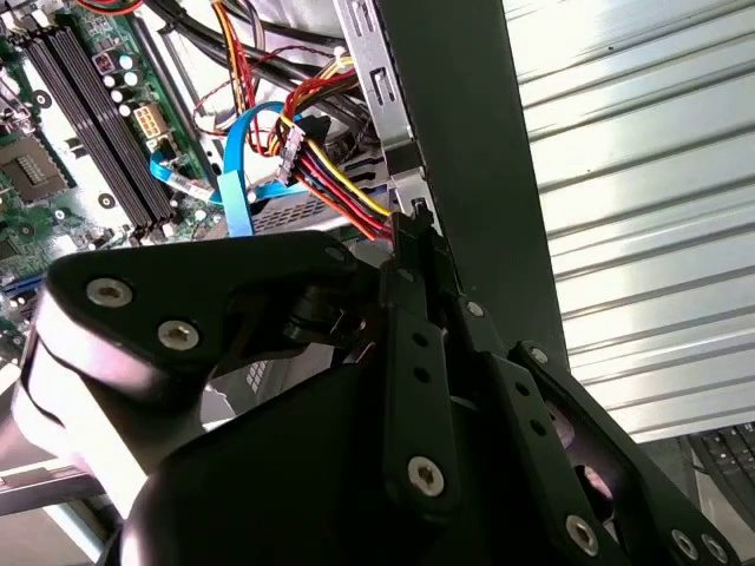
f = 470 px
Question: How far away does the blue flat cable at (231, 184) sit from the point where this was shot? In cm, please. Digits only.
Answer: 15.1

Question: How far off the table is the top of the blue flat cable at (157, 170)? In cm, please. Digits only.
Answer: 6.0

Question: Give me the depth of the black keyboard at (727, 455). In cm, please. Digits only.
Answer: 57.5

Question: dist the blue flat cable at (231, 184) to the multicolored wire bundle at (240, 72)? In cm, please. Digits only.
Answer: 11.9

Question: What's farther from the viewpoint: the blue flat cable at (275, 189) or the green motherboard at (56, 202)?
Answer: green motherboard

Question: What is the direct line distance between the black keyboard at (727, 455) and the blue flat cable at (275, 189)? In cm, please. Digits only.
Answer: 64.3

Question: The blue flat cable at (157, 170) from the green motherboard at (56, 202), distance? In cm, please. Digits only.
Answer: 12.4

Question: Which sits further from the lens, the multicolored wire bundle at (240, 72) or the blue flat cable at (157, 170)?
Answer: blue flat cable

